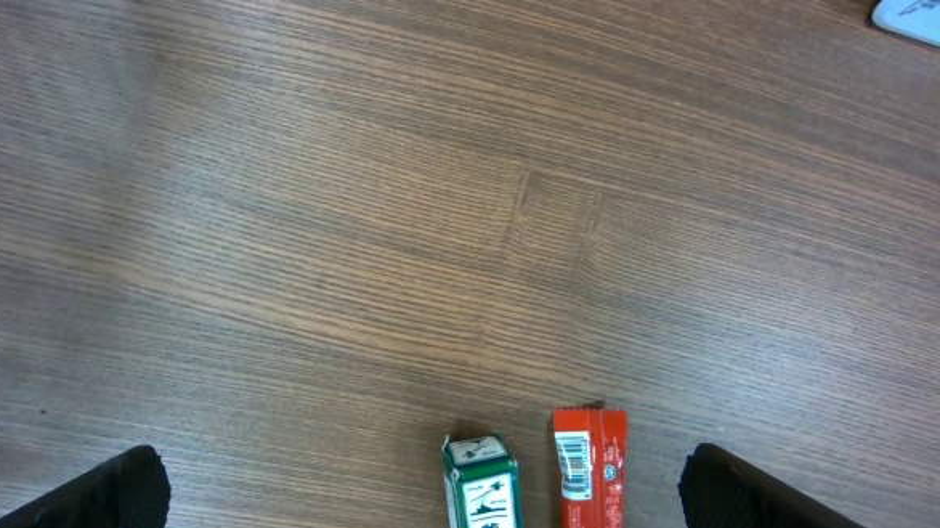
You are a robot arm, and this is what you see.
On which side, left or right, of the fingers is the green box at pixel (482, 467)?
right
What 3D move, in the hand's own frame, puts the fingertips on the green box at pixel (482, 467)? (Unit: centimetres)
2.4 to the right / 9.4 down / 9.6 forward
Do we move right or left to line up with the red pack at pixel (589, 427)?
right
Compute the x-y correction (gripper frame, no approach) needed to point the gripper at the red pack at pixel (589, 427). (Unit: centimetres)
7.7 to the right / 9.5 down
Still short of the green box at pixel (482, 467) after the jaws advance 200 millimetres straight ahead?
No.
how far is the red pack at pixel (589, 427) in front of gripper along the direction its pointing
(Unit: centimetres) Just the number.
12.3
